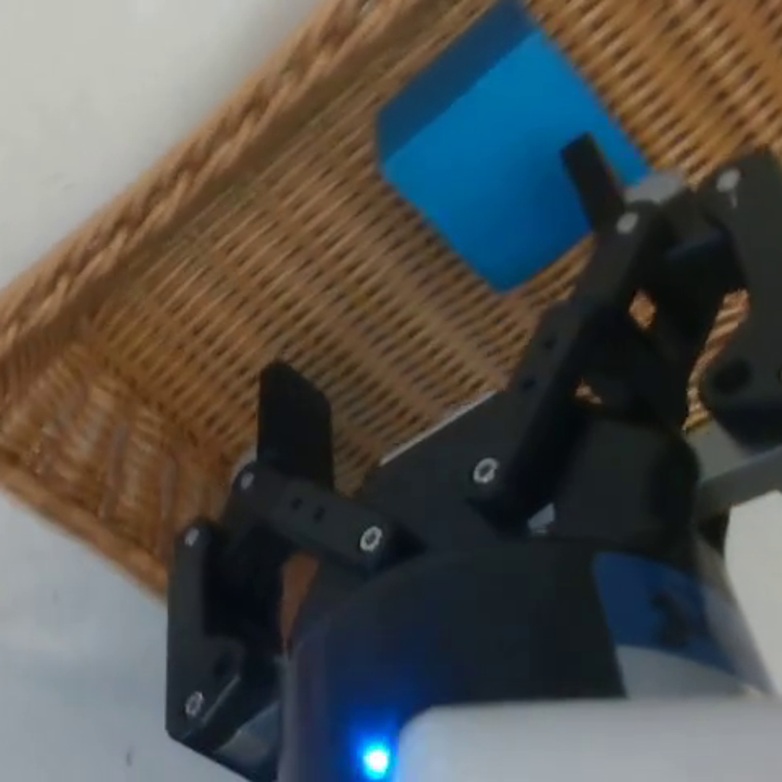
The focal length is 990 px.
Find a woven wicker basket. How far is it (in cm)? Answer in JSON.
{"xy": [93, 390], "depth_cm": 34.4}
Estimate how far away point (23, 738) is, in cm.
49.8
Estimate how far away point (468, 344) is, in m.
0.341
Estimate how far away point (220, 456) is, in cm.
37.1
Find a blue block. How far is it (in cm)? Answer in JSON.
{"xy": [474, 137], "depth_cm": 24.3}
